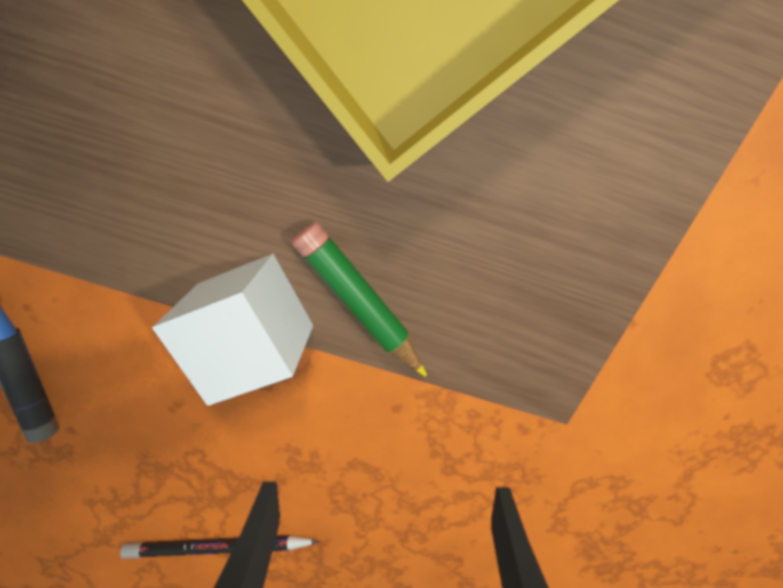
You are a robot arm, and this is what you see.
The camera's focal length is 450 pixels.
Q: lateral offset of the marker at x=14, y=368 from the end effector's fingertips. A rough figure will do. left: 20 cm
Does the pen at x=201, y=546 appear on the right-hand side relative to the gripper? nope
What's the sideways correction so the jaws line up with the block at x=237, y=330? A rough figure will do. left: 6 cm
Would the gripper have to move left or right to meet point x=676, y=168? right
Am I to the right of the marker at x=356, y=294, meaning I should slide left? yep
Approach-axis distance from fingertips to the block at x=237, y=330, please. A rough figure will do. 7 cm
